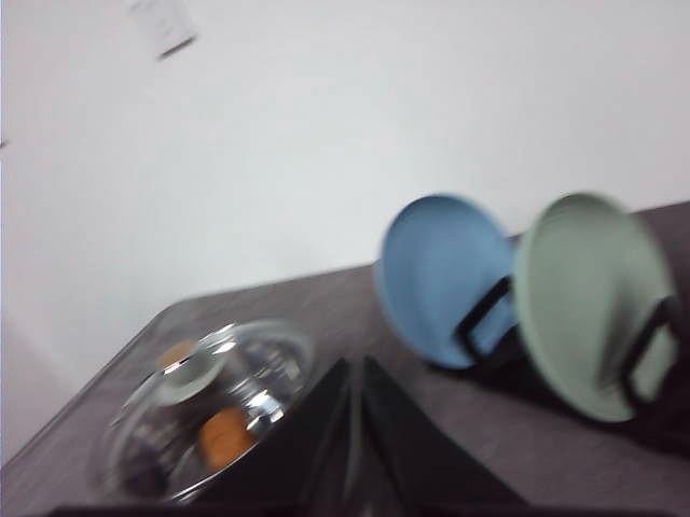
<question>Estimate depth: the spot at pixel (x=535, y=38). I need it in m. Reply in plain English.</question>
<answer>The depth of the spot at pixel (x=535, y=38) is 0.643 m.</answer>
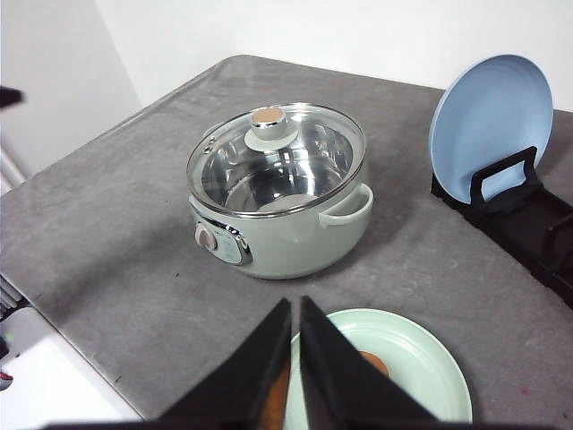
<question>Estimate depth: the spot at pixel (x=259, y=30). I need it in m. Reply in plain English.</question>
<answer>The depth of the spot at pixel (x=259, y=30) is 1.066 m.</answer>
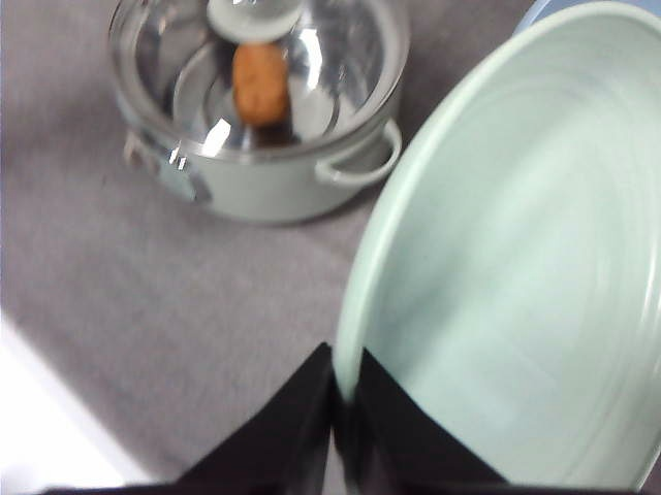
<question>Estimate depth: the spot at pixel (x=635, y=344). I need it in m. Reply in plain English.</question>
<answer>The depth of the spot at pixel (x=635, y=344) is 0.199 m.</answer>
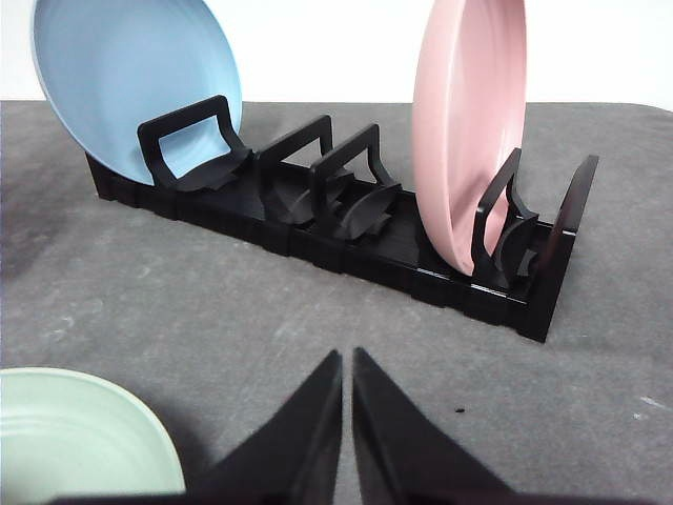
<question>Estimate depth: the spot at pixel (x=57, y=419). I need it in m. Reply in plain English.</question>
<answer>The depth of the spot at pixel (x=57, y=419) is 0.230 m.</answer>
